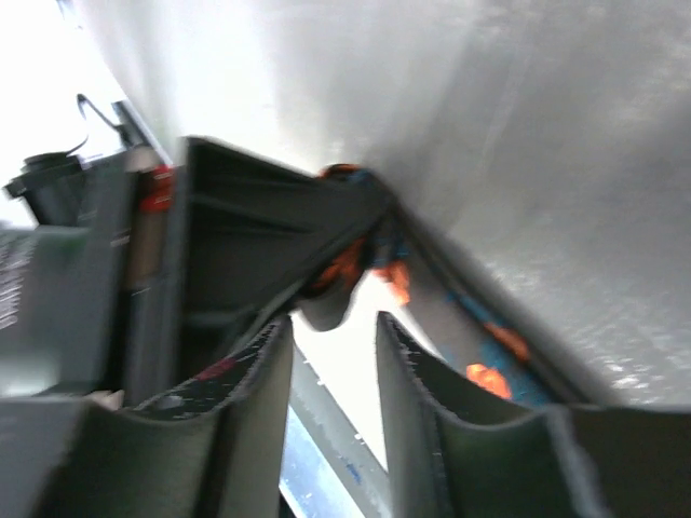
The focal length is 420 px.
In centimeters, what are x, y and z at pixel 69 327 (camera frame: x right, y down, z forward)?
(-7.1, 1.7, 10.8)

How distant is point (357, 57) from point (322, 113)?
39 mm

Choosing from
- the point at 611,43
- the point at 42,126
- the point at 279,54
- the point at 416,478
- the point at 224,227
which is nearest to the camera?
the point at 416,478

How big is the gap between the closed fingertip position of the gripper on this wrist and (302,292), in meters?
0.017

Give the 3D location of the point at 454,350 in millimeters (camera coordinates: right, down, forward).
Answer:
(44, 36, 173)

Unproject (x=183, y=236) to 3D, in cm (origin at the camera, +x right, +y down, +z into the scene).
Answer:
(-4.7, -0.8, 12.3)

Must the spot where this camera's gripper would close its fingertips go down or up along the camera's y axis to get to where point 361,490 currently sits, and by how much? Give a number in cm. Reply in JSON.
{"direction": "down", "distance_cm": 18.9}

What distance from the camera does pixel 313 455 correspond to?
0.468 metres

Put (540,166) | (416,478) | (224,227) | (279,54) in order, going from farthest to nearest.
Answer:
1. (279,54)
2. (224,227)
3. (540,166)
4. (416,478)

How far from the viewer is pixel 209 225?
142 mm

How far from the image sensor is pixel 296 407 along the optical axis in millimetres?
434

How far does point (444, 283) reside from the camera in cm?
16.8

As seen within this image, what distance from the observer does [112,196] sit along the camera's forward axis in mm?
125

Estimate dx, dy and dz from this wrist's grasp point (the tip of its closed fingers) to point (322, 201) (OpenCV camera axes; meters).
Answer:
(-0.005, -0.044, 0.015)

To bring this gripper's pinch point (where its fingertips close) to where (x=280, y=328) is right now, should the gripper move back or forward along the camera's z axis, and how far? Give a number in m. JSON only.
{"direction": "back", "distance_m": 0.027}

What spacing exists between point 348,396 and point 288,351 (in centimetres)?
21.8

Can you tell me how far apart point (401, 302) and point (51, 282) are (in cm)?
13.3

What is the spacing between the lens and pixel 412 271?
18.0 centimetres

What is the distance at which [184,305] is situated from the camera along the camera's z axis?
0.121 metres

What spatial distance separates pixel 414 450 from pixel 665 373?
0.091 meters

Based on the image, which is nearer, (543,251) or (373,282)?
(543,251)

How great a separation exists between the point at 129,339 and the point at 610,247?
13.4 centimetres

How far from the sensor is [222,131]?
299mm

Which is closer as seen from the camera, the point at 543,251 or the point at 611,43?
the point at 611,43

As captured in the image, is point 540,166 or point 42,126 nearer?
point 540,166

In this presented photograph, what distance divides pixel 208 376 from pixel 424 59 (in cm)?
11.5

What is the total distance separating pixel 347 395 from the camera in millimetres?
324
